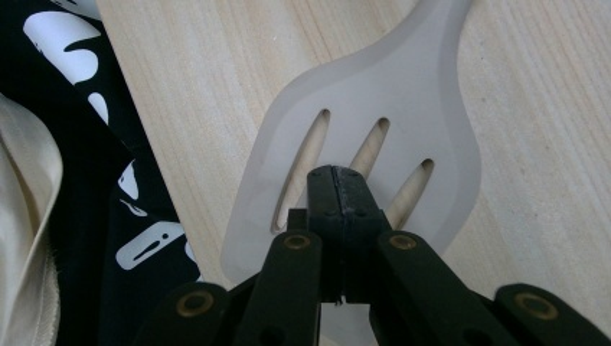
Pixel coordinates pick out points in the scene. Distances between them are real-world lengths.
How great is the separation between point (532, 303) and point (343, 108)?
0.08 metres

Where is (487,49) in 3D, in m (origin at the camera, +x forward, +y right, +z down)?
(0.106, 0.062, -0.042)

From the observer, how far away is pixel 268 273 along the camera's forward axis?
0.06 m

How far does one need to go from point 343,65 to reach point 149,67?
0.08 m

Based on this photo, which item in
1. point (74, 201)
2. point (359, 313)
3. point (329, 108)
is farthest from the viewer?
point (74, 201)

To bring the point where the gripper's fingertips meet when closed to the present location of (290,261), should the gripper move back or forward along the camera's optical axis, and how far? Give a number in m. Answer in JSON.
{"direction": "back", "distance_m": 0.048}

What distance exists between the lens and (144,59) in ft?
0.41

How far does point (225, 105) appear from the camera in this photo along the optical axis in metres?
0.12

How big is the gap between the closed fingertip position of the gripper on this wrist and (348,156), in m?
0.01

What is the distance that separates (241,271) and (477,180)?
0.09 metres

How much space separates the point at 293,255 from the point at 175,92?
0.09m

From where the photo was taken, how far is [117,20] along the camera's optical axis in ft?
0.41

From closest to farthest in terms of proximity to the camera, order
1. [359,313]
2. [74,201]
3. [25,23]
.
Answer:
1. [359,313]
2. [25,23]
3. [74,201]

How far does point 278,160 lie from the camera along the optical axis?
118 mm

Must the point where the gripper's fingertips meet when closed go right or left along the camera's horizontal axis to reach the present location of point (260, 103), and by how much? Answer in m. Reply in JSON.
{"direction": "left", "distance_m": 0.026}

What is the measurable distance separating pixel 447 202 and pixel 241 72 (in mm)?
89

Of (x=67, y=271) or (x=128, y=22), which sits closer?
(x=128, y=22)

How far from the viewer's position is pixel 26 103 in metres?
0.17

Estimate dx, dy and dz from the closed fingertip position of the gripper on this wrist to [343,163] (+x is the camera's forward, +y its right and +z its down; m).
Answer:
(0.002, 0.005, -0.010)

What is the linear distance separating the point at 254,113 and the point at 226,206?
1.48 inches

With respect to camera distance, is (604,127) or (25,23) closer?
(604,127)

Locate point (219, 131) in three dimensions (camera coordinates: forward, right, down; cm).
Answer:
(12.1, -3.3, -1.6)

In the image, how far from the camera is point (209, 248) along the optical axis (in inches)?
4.83

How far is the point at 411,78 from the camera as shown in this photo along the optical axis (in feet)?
0.36

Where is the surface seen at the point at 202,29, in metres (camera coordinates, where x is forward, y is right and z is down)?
(0.120, -0.040, -0.055)

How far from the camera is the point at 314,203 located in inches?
3.17
